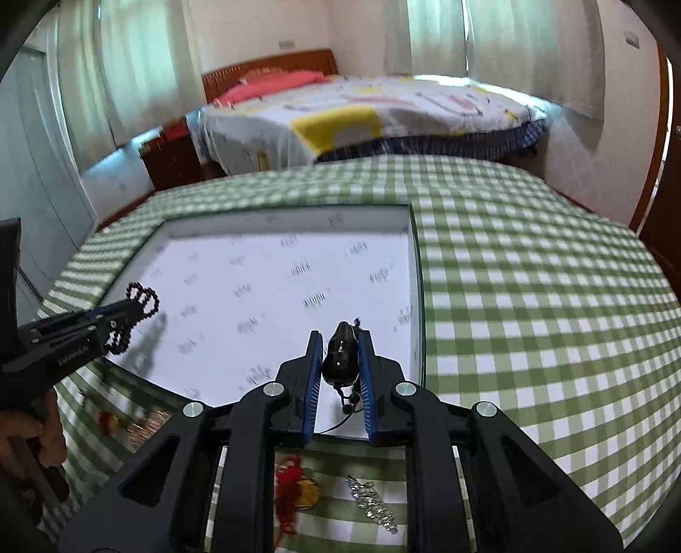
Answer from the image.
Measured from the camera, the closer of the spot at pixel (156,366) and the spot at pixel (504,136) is the spot at pixel (156,366).
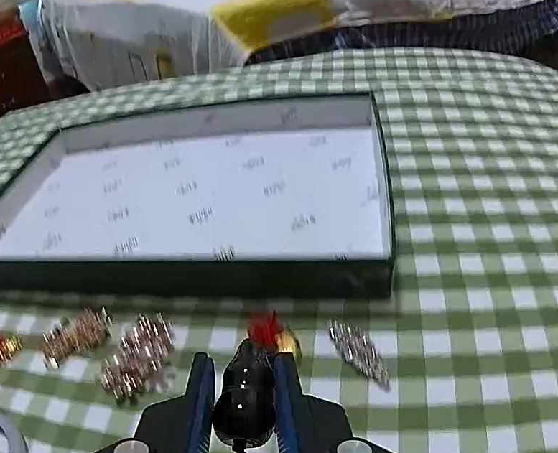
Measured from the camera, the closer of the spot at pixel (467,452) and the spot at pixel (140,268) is the spot at pixel (467,452).
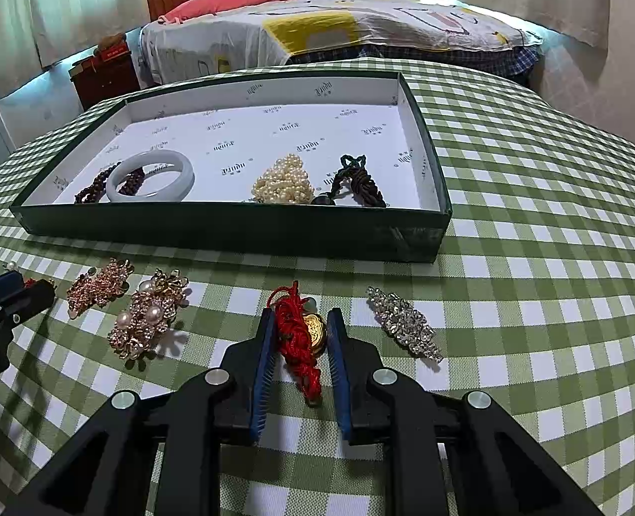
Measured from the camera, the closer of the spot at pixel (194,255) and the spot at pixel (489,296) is the spot at pixel (489,296).
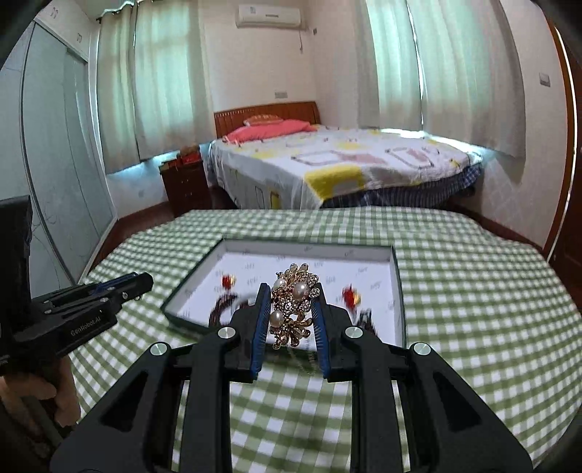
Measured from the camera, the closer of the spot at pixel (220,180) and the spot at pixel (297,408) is the spot at pixel (297,408).
